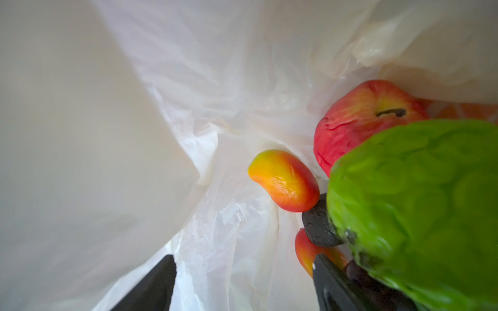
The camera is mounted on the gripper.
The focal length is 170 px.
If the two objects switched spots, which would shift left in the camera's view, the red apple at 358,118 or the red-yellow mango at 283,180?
the red apple
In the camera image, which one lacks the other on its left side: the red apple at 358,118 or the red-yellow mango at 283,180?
the red-yellow mango
